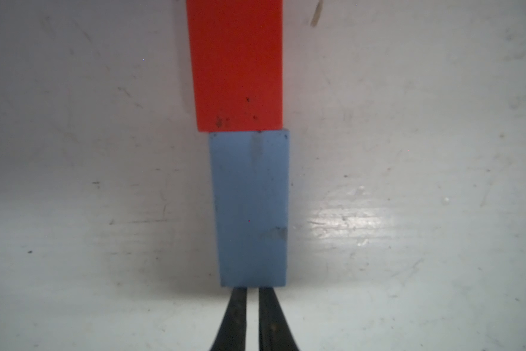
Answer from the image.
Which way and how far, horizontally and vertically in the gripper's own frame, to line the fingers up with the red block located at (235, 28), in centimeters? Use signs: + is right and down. -0.5, -9.8
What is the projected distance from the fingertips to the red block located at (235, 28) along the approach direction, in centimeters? 1.3
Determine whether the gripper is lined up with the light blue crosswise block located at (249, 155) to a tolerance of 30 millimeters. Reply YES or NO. NO
